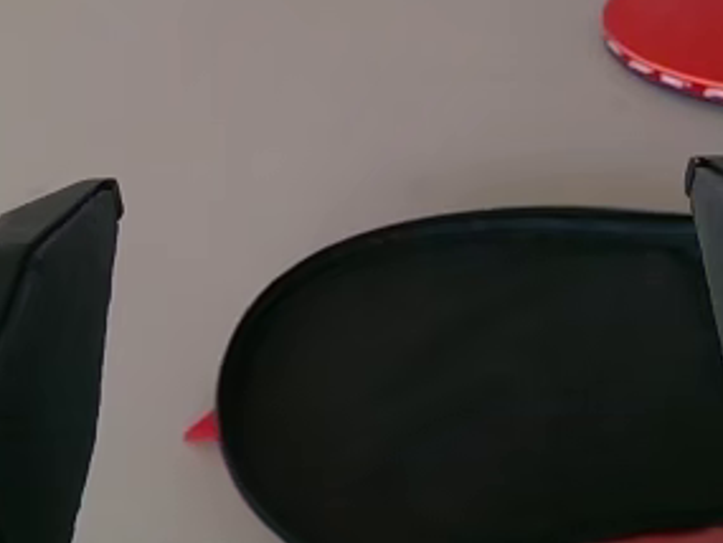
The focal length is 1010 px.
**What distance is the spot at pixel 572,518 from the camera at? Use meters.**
0.296 m

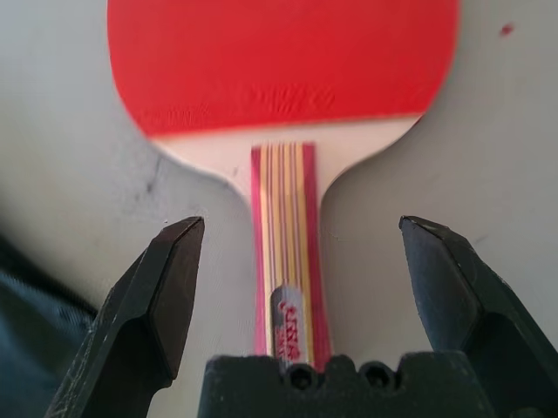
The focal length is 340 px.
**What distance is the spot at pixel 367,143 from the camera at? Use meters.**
0.120 m

